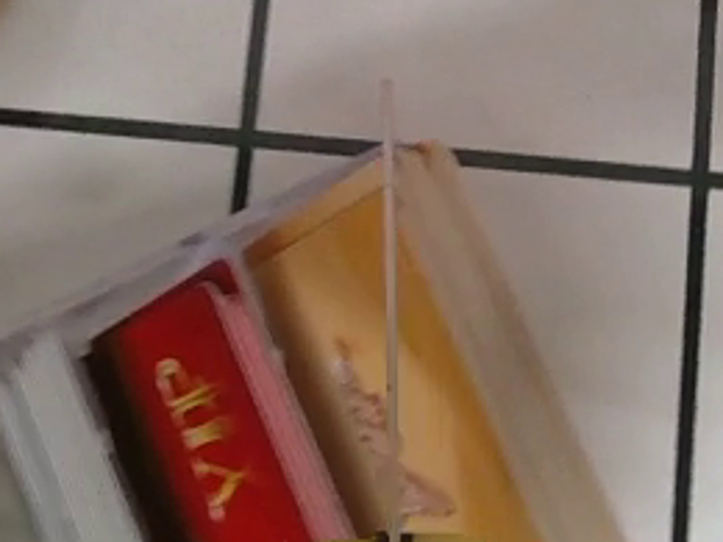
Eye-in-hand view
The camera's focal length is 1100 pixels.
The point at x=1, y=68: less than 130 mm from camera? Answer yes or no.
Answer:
No.
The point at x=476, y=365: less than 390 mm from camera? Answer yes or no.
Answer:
Yes.
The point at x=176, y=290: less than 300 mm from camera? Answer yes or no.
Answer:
Yes.
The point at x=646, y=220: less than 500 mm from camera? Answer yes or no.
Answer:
Yes.
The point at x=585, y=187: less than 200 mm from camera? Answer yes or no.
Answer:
No.
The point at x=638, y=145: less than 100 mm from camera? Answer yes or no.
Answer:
No.
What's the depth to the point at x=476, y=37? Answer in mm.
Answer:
242 mm.
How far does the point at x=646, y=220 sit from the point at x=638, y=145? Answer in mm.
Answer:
17 mm.
